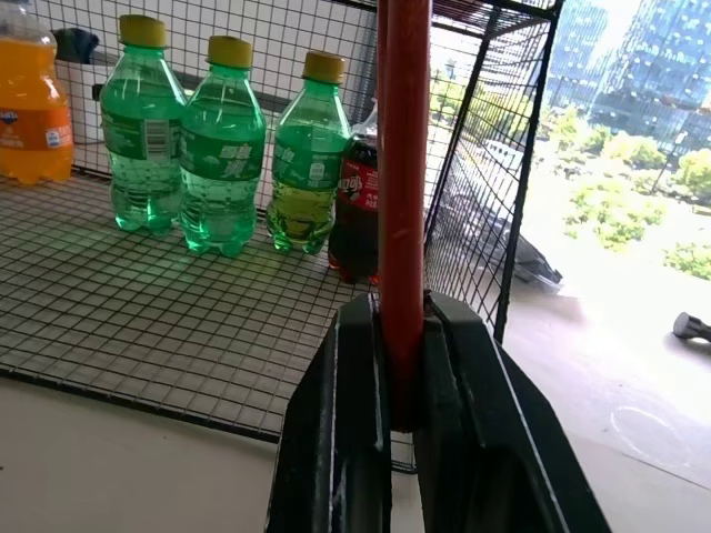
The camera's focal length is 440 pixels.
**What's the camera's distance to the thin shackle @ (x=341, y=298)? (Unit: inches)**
not in this picture

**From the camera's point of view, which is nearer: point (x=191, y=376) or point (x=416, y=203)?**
point (x=416, y=203)

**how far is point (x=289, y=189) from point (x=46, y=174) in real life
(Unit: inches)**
8.8

